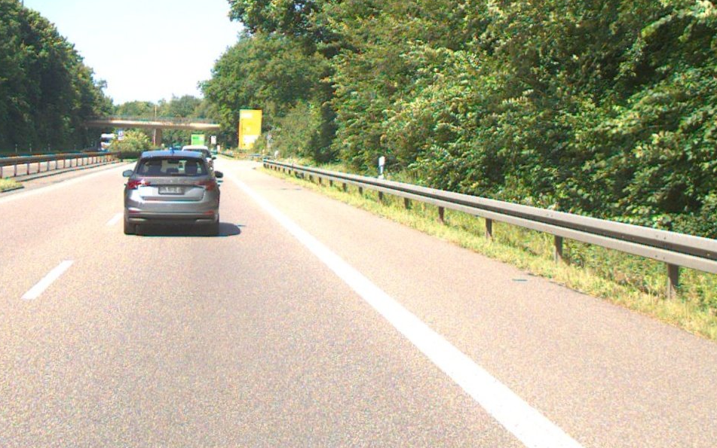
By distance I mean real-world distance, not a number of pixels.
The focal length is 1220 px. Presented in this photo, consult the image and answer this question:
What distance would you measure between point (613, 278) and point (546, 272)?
1.37 metres

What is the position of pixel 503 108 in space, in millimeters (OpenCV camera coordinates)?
(2900, -2221, 24901)

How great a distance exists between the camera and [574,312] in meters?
11.9

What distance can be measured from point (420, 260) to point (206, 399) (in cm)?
970

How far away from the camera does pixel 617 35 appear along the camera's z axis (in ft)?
56.9

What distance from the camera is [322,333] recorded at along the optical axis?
33.6 ft

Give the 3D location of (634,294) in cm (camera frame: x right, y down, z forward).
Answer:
(291, 70, 1336)

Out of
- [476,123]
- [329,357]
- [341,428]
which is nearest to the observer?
[341,428]

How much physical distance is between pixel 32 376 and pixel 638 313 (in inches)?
242

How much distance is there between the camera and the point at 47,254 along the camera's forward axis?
669 inches

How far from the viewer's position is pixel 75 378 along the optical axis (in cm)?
810

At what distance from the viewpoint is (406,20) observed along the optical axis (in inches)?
1237

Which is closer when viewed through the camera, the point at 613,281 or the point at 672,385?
the point at 672,385

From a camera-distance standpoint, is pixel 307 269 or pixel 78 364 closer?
pixel 78 364

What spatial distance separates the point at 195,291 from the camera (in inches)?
509

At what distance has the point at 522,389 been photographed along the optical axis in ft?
26.5

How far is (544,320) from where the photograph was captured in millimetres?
11218

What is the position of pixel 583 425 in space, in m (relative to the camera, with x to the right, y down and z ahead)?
(1.24, 1.06, 7.04)

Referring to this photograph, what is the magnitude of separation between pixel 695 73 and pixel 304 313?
24.6 ft

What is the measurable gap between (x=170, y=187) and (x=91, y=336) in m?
10.3

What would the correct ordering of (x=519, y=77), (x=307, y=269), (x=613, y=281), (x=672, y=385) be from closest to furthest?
(x=672, y=385) < (x=613, y=281) < (x=307, y=269) < (x=519, y=77)

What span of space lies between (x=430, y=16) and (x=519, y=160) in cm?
744

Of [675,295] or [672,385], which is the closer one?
[672,385]
